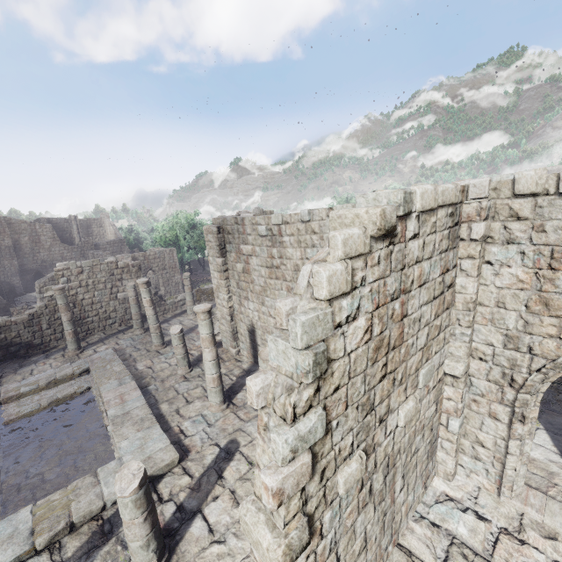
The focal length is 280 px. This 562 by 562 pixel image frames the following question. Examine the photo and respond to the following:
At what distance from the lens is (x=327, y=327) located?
3311mm

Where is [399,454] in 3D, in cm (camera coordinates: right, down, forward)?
(226, 330, 535)

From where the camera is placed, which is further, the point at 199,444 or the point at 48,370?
the point at 48,370

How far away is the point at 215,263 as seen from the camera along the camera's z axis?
1343 cm

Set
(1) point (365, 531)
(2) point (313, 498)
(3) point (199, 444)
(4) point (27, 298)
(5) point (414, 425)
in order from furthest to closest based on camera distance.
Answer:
(4) point (27, 298) > (3) point (199, 444) > (5) point (414, 425) > (1) point (365, 531) > (2) point (313, 498)

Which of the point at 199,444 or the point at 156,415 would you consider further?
the point at 156,415

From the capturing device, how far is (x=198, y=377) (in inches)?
496

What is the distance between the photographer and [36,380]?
42.6 ft

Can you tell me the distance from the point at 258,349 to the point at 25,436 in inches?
354

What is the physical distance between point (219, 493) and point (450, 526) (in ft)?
17.3

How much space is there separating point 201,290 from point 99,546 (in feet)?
59.7

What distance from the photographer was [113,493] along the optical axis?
703 cm

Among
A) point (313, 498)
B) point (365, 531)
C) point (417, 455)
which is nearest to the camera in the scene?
point (313, 498)

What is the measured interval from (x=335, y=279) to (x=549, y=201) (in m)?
4.35

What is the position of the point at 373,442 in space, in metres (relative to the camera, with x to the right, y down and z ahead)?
(1.50, 2.62, 4.56)

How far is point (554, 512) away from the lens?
5.85 m

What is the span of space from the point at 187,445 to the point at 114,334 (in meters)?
12.6

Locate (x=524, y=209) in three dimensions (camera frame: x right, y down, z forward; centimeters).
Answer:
(434, -127, 500)

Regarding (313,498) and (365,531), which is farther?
(365,531)

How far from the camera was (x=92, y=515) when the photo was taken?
265 inches

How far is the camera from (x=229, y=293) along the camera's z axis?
44.5ft

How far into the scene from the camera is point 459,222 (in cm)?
546

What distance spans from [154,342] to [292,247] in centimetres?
1031
